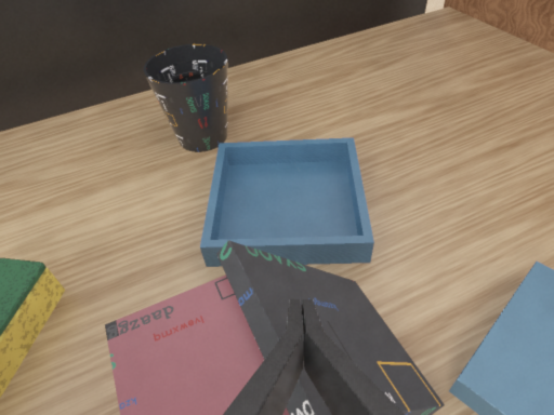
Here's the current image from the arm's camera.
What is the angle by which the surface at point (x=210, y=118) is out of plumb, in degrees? about 9°
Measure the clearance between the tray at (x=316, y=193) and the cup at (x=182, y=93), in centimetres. about 2.3 cm
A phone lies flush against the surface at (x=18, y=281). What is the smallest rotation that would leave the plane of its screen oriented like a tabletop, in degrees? about 0°
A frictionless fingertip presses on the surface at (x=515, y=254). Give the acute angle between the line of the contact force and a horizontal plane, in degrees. about 90°
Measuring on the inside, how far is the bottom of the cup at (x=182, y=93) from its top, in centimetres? about 8.8 cm
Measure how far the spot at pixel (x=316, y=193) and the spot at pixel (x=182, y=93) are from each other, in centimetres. about 15.8 cm
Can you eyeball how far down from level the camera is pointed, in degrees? about 46°
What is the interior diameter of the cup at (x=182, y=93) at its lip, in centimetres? about 7.8 cm
